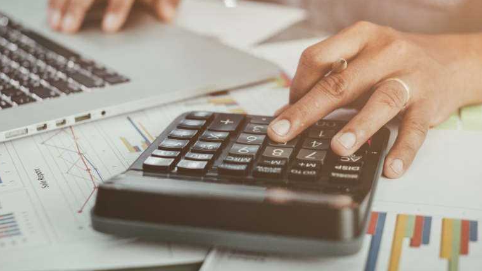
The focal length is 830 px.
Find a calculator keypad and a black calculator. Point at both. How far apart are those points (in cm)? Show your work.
Calculator keypad: pixel (251, 152), depth ≈ 47.2 cm
Black calculator: pixel (245, 189), depth ≈ 43.9 cm
Offset in the image plane ≈ 1.7 cm
Depth offset = 47.2 - 43.9 = 3.3 cm
Straight-line distance = sqrt(offset in the image plane^2 + depth offset^2) = sqrt(1.7^2 + 3.3^2) = 3.7 cm
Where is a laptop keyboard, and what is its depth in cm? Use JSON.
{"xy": [14, 61], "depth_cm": 60.1}
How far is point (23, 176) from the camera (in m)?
0.492
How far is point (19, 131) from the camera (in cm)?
51.8
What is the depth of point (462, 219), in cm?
45.4
